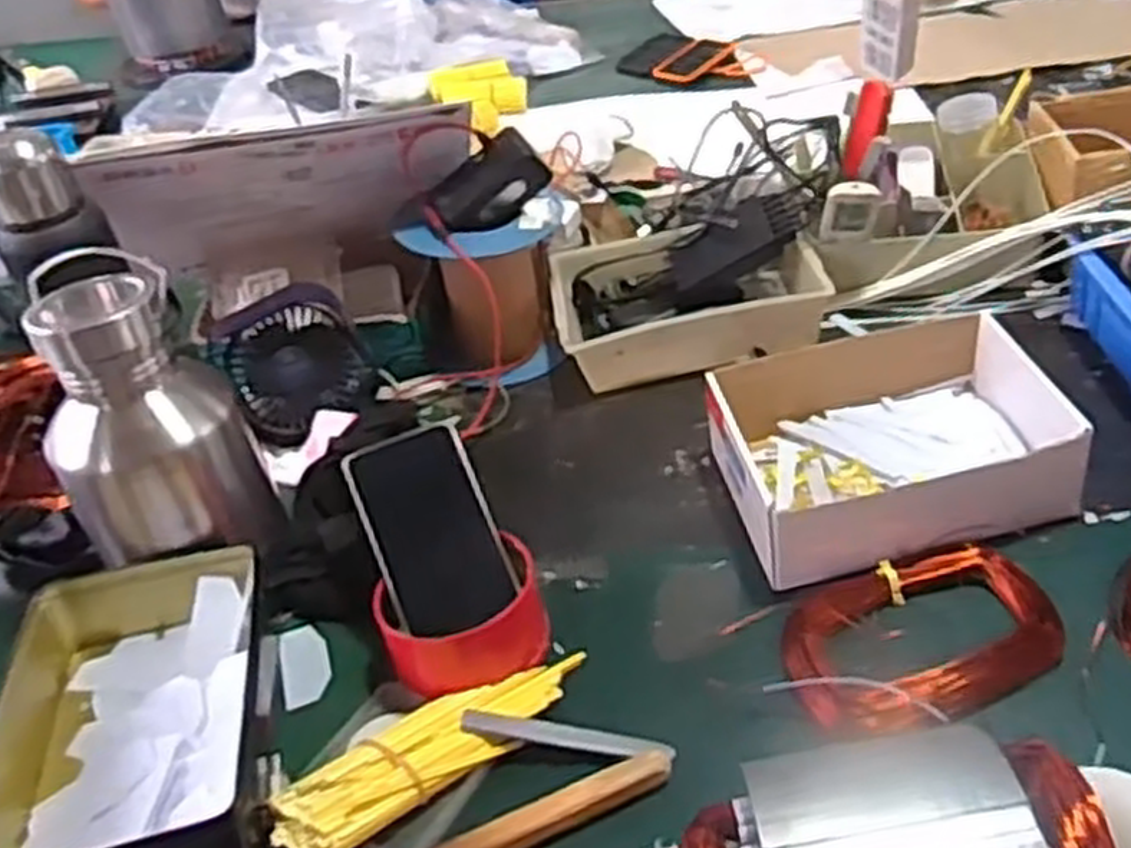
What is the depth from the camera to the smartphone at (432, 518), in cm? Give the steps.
Edges: (397, 436), (469, 631)
Physical span across the line of sight ~ 13.8 cm
Span in the image = sqrt((469 - 397)**2 + (631 - 436)**2) = 208 px
Focal length ~ 1060 px
Distance = focal length * physical span / span in the image = 1060 * 13.8 / 208 = 70.3 cm
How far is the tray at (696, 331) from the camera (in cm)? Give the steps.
Edges: (555, 329), (826, 270)
Physical span across the line of sight ~ 25.5 cm
Span in the image = sqrt((826 - 555)**2 + (329 - 270)**2) = 277 px
Distance = focal length * physical span / span in the image = 1060 * 25.5 / 277 = 97.6 cm
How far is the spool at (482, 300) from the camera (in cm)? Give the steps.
Edges: (524, 217), (523, 381)
Physical span across the line of sight ~ 14.8 cm
Span in the image = sqrt((524 - 523)**2 + (381 - 217)**2) = 164 px
Distance = focal length * physical span / span in the image = 1060 * 14.8 / 164 = 95.7 cm
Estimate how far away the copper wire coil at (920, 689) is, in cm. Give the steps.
Edges: (784, 671), (1059, 614)
Physical span across the line of sight ~ 18.3 cm
Span in the image = sqrt((1059 - 784)**2 + (671 - 614)**2) = 281 px
Distance = focal length * physical span / span in the image = 1060 * 18.3 / 281 = 69.0 cm
